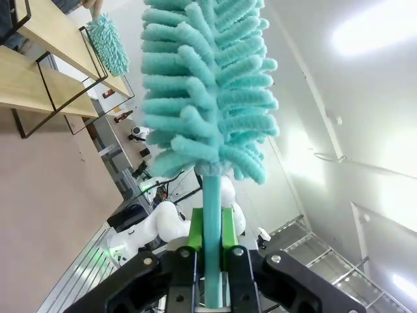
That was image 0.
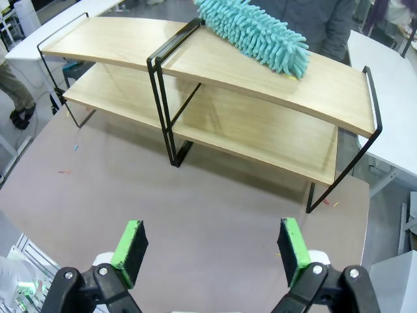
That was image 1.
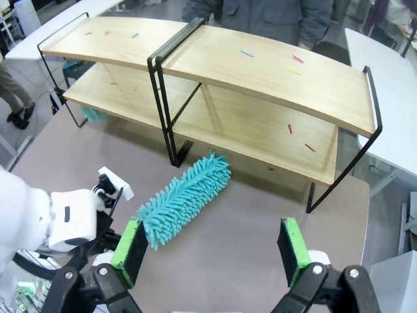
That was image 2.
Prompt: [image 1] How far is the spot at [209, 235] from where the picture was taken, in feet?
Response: 1.9

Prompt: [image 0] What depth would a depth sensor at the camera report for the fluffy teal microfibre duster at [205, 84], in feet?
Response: 0.3

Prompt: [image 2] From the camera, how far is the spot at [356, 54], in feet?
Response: 3.5

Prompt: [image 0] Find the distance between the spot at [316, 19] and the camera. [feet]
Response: 4.9

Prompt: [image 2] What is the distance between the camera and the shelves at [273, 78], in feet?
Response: 1.2

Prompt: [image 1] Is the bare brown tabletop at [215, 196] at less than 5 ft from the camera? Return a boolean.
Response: True

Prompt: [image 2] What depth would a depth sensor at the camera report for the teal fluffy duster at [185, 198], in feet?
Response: 1.6

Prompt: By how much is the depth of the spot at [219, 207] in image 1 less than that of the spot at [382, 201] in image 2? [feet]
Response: 2.5

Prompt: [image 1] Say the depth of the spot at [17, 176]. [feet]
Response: 2.2

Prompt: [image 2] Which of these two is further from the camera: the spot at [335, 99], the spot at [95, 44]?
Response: spot at [95, 44]

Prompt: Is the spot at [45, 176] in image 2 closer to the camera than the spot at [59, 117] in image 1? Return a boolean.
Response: True

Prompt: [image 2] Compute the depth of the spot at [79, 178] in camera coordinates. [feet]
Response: 2.2

